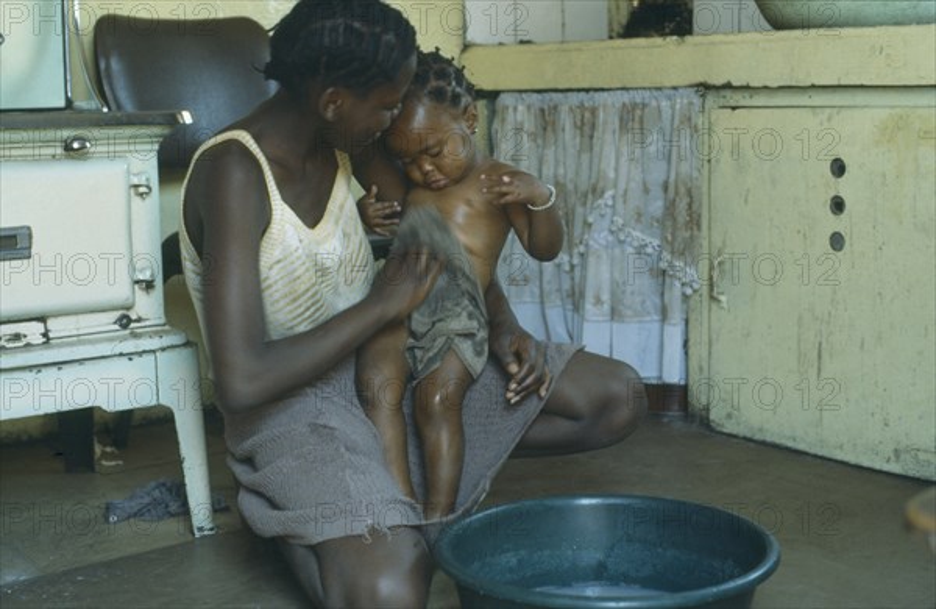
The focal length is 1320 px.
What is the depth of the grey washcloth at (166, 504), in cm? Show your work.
Endpoints: (103, 515), (225, 499)
True span ≈ 28.7 cm
Span in the image = √((225 - 103)² + (515 - 499)²) = 123 px
Depth = focal length · true span / span in the image = 1320 · 28.7 / 123 = 308.0 cm
